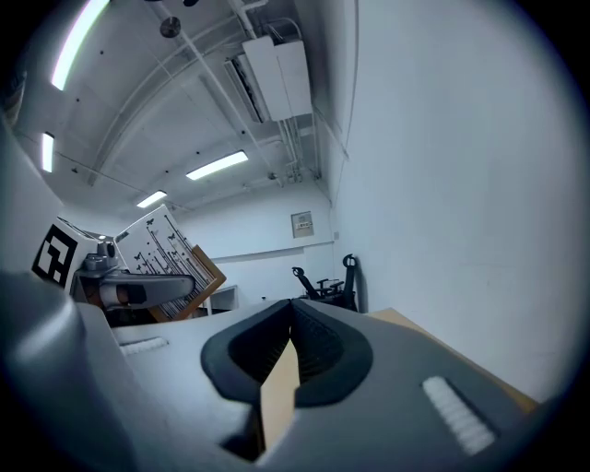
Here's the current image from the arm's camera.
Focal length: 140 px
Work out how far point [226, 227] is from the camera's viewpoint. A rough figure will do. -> I'd estimate 3.12 metres.
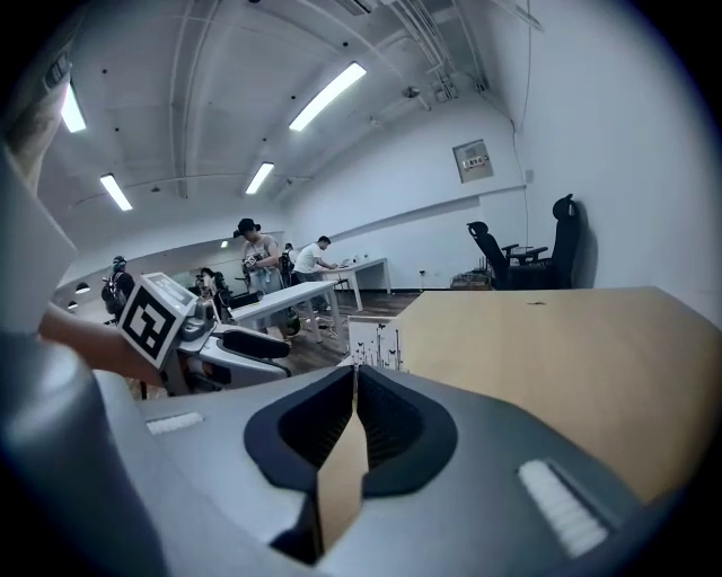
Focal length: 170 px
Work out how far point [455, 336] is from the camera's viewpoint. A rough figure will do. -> I'd estimate 0.38 metres.
